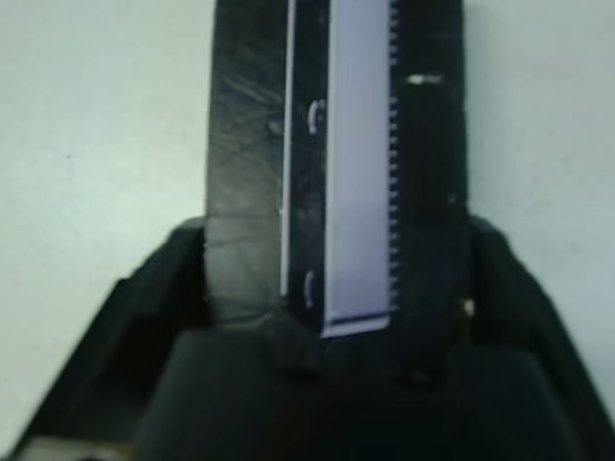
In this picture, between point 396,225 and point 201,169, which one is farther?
point 201,169

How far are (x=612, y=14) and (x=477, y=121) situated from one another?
1.92 inches

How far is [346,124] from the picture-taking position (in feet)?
0.288

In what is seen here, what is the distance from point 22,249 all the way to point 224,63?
66 mm

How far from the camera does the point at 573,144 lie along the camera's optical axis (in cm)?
10.4

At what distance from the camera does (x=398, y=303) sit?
3.14 inches

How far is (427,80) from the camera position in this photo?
0.295ft

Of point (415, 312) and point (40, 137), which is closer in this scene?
point (415, 312)

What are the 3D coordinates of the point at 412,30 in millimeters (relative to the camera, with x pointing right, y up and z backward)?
(23, 44, -92)

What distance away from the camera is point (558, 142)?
0.340 ft

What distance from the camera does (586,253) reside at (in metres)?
0.100

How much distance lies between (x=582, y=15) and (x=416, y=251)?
8.4 centimetres

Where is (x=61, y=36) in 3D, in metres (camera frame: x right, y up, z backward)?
(-0.062, 0.049, -0.109)

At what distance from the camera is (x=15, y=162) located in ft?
0.345

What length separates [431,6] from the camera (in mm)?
93

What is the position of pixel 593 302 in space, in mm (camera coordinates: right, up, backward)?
(73, -18, -98)

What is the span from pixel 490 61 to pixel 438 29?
0.024m

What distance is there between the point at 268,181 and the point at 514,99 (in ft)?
0.225

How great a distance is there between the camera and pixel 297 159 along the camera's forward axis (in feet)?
0.285

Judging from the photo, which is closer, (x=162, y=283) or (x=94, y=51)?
(x=162, y=283)

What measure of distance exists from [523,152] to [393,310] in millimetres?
58
